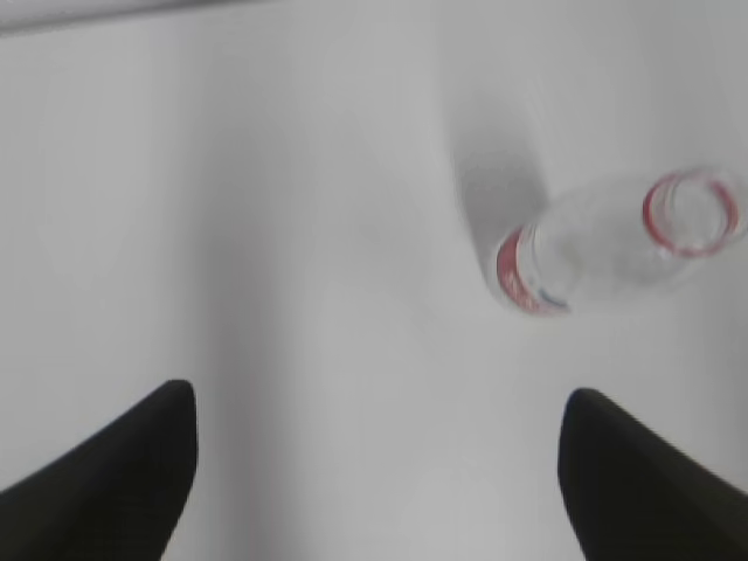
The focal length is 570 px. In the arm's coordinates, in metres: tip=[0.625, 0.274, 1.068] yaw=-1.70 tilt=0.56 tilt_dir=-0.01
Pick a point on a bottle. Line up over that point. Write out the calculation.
Bottle: pixel (608, 242)
Spot straight below the gripper: (408, 383)
Error right in the picture ≈ 0.090 m
Error up in the picture ≈ 0.065 m
Picture right, in the arm's axes = (cos(yaw), sin(yaw)) = (cos(-1.70), sin(-1.70)) = (-0.129, -0.992)
Picture up, in the arm's axes = (-sin(yaw), cos(yaw)) = (0.992, -0.129)
Move = error right × picture right + error up × picture up = 0.090 × (-0.129, -0.992) + 0.065 × (0.992, -0.129) = (0.053, -0.098) m
New position = tip + move = (0.625, 0.274) + (0.053, -0.098) = (0.678, 0.176) m
Distance to move = √(0.053² + (-0.098)²) = 0.111 m
Lined up already (within 0.02 m)? 0.111 ≥ 0.02, so no
